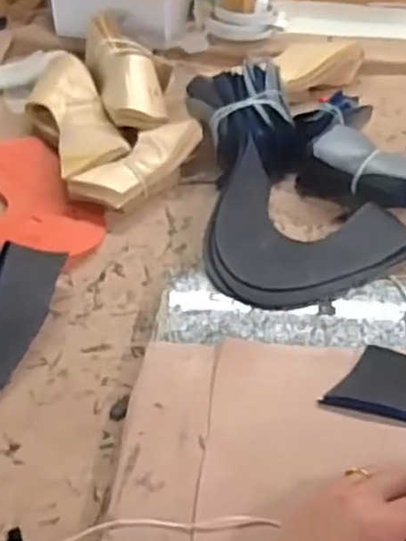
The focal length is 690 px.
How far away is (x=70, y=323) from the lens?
608 mm

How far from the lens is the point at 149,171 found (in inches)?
27.84

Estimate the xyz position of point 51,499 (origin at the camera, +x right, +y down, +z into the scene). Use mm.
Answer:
(-99, 155, 498)

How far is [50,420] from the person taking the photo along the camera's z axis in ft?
1.78

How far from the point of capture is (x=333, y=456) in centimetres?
47.9

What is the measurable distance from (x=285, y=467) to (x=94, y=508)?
0.433ft

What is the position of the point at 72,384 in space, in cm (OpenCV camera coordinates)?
(-9.9, 8.7, 56.4)

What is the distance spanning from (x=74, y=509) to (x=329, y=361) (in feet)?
0.69

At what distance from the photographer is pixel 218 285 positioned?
60.5cm

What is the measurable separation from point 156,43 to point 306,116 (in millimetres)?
252

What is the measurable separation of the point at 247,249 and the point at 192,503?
0.767 ft

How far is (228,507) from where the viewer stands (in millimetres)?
462

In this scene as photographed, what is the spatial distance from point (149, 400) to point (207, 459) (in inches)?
2.52

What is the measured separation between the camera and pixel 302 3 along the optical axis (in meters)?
0.95

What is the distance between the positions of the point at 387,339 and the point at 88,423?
0.24 m

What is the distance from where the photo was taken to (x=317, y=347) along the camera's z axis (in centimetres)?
55.2

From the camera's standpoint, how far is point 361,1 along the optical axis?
101.7 centimetres

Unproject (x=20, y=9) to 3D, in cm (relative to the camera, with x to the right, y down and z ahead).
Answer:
(-24.3, -35.6, 95.8)
